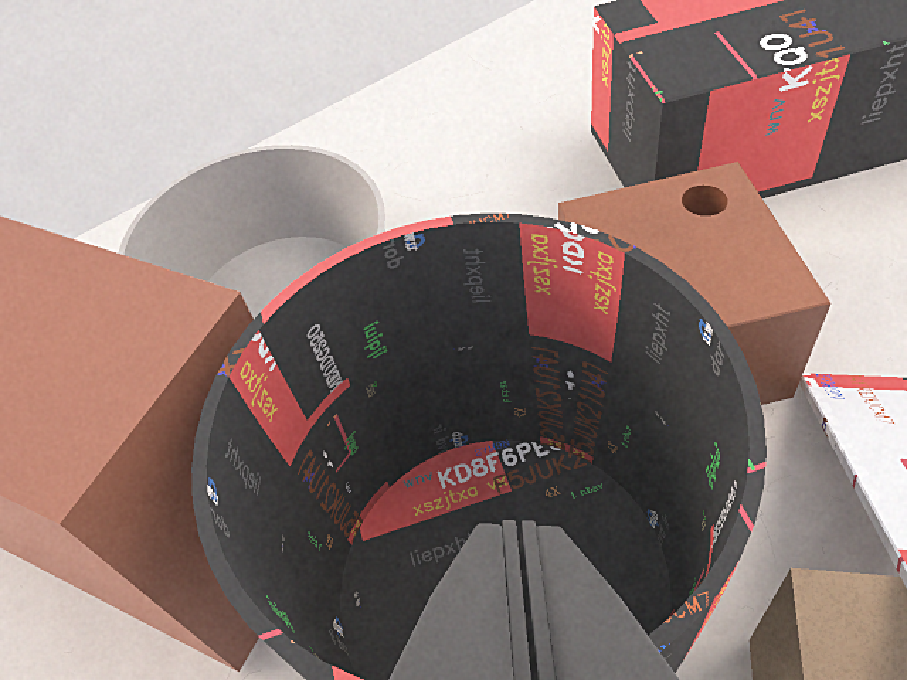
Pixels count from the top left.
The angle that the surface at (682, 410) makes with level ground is 88°.
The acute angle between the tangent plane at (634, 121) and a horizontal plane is 90°.
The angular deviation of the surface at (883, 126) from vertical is 0°.
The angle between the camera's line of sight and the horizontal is 52°.
